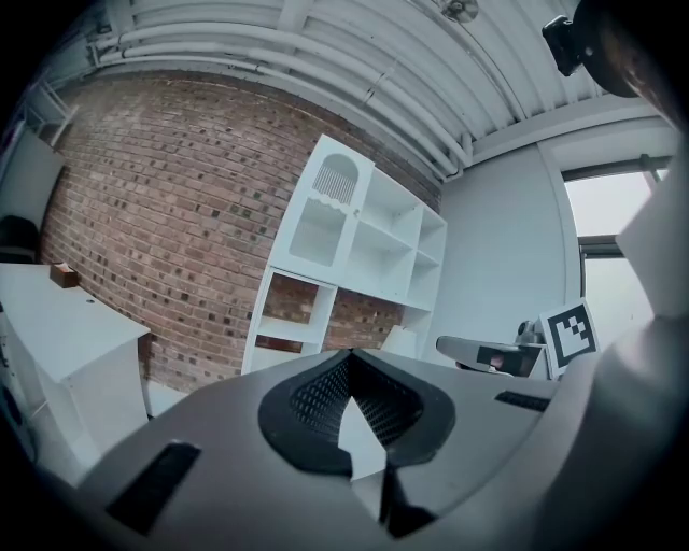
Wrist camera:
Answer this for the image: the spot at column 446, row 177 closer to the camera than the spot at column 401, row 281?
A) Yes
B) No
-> B)
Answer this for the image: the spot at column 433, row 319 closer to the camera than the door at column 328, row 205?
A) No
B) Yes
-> A)
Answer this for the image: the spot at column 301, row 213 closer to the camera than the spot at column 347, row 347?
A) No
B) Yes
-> B)
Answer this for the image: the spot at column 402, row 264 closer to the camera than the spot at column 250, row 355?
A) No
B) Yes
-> A)
